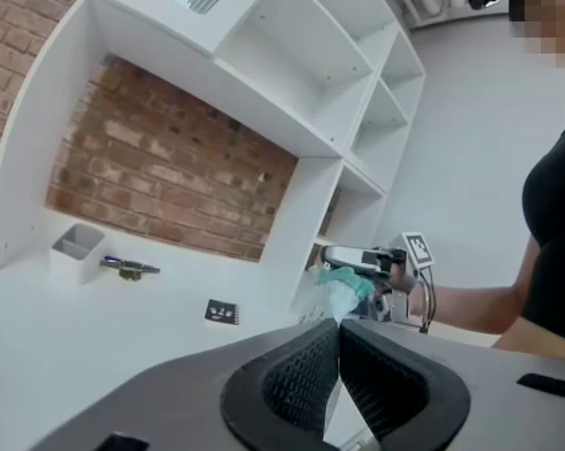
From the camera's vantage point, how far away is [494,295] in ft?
0.707

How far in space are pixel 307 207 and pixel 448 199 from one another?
24.59 inches

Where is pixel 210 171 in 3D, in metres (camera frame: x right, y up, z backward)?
(-0.251, 0.182, -0.690)

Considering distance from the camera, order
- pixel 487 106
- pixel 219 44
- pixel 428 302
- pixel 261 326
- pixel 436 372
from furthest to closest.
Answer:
pixel 487 106 > pixel 261 326 > pixel 219 44 > pixel 428 302 > pixel 436 372

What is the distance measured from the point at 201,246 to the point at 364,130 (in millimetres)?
873

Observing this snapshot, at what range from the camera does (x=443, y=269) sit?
2.075ft

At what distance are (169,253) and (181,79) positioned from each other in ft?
1.569

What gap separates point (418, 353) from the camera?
0.186 feet

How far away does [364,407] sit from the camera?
7.5 centimetres

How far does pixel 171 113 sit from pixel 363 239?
79.2 centimetres

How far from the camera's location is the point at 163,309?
43.2 cm

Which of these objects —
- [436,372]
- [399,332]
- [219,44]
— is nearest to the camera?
[436,372]

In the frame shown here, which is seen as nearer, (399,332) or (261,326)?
(399,332)

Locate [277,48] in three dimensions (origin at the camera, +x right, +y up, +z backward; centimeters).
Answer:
(-5.2, 61.3, -58.5)

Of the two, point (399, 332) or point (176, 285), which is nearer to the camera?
point (399, 332)

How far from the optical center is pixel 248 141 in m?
0.726

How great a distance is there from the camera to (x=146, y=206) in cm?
61.7

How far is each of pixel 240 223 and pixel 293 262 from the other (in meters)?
0.291

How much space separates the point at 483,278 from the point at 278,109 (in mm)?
881

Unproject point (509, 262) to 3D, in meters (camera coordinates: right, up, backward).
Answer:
(0.794, -0.145, -0.437)

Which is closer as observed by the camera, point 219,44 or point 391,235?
point 219,44

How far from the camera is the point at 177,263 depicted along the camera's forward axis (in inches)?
24.44

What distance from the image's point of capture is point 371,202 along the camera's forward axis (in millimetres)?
746
